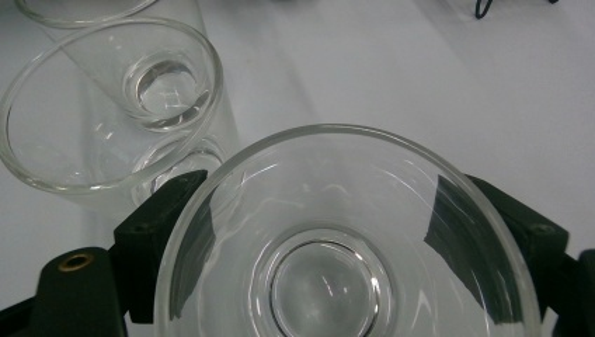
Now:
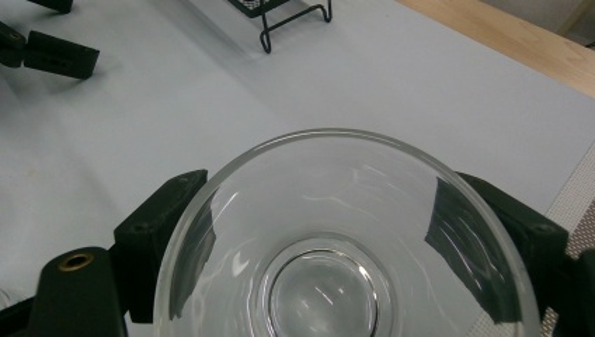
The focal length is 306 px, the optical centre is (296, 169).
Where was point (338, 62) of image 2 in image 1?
[554, 47]
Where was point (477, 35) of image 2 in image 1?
out of view
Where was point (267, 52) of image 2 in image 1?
[477, 17]
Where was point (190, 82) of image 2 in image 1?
[395, 24]
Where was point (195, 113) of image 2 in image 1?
[396, 53]
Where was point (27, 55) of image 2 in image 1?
moved
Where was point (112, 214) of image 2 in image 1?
[311, 115]
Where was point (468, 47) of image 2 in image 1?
out of view
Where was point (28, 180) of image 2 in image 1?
[246, 66]
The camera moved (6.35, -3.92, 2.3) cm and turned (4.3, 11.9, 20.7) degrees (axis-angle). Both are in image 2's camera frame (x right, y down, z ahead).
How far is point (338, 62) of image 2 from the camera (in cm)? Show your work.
Same point in image 1: (554, 47)
Lens distortion: small
Corrected for the turn = (554, 47) rotated by (-4.3, -11.9, -20.7) degrees = (411, 25)
Parallax in x = 411 − 338 = 73 px
Pixels from centre = 411 − 296 = 115 px
Depth = (focal length × move right − pixels from centre × move ahead) ÷ parallax = (306 × 6.35 − 115 × 2.3) ÷ 73 = (1943.1 − 264.5) ÷ 73 = 1678.6 ÷ 73 = 23.0 cm
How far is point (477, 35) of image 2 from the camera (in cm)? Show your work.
Same point in image 1: out of view, so can't triangulate
Depth ≈ 27.0 cm
